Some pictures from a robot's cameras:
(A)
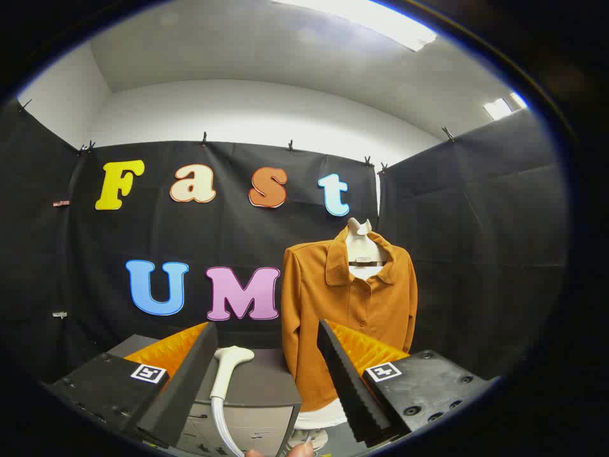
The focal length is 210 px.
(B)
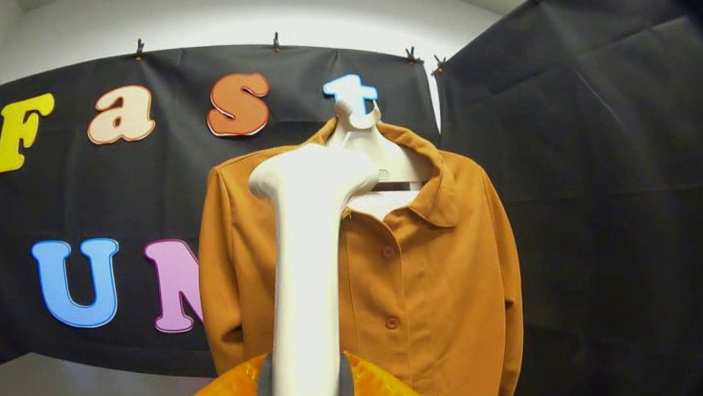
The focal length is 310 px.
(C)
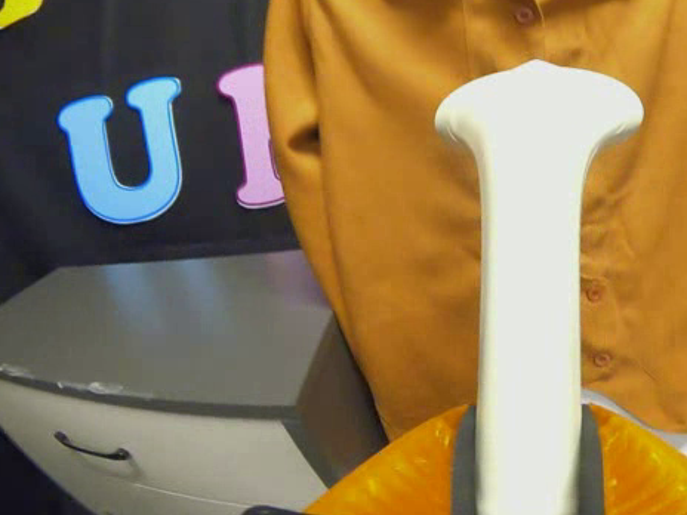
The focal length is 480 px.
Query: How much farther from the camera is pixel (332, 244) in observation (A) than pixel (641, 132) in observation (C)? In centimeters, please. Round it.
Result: 19 centimeters
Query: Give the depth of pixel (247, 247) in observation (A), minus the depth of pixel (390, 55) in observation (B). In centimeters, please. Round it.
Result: -27 centimeters
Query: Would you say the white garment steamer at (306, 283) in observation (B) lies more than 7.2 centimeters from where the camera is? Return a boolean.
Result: true
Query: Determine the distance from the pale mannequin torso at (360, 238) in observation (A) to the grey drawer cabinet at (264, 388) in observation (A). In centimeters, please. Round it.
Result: about 51 centimeters
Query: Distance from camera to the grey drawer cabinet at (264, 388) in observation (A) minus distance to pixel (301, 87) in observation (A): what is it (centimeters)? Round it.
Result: about -108 centimeters
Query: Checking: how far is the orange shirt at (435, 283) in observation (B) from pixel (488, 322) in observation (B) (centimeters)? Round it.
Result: about 11 centimeters
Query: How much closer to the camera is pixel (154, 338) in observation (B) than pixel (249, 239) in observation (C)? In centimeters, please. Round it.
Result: 34 centimeters
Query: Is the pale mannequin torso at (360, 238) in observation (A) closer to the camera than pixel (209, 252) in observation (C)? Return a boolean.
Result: true
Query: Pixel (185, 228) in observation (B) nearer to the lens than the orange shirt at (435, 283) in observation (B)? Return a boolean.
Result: false
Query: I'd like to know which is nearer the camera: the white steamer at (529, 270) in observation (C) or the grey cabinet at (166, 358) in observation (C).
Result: the white steamer
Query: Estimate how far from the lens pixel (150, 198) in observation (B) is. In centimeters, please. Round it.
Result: about 77 centimeters
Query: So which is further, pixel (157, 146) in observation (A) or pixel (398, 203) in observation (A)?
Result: pixel (398, 203) in observation (A)
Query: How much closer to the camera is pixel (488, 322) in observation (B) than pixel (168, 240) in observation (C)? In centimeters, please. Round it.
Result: 65 centimeters
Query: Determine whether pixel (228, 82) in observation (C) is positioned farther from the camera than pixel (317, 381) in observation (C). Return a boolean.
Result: true
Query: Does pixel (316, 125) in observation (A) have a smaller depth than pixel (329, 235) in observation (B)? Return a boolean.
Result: false
